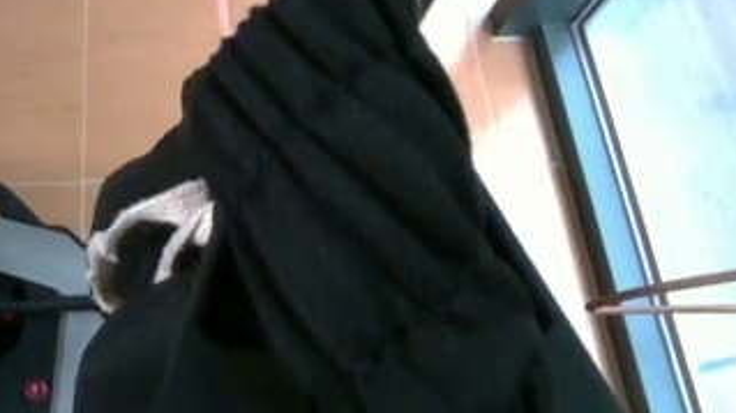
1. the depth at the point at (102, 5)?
151 cm
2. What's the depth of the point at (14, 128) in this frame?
138 cm
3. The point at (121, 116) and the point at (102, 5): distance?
27 cm
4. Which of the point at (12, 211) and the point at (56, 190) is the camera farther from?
the point at (56, 190)
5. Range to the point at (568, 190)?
177 cm
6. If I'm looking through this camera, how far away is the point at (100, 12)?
150 cm
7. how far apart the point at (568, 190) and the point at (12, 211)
120 cm
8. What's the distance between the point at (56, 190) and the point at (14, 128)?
16 cm
